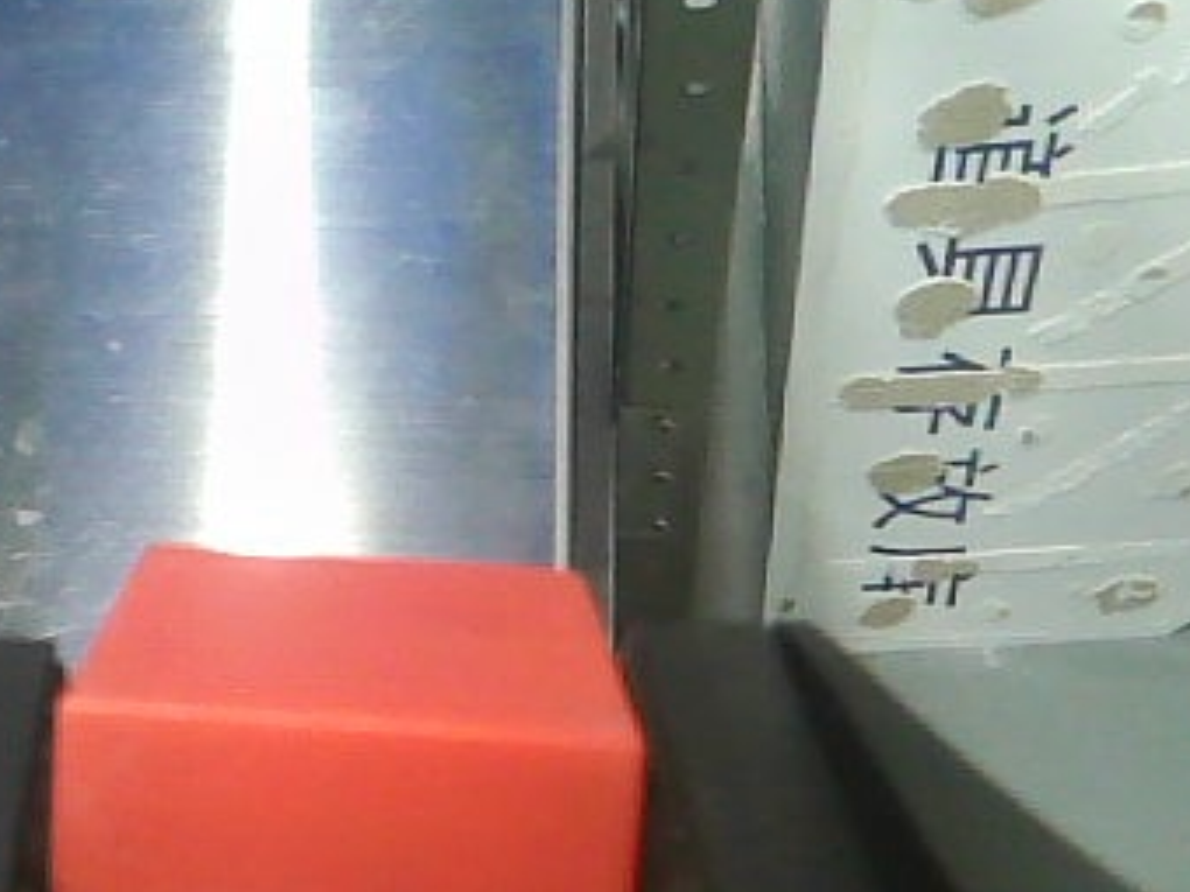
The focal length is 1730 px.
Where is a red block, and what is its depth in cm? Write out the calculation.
Pixel: (351, 778)
Edge pixels: (54, 864), (635, 864)
Size in pixels = 635 - 54 = 581 px
Real size ~ 3.3 cm
Depth = focal length * real size / size in pixels = 1730 * 3.3 / 581 = 9.8 cm
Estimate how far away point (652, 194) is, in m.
0.833
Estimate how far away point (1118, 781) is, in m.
1.075
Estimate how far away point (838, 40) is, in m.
0.809
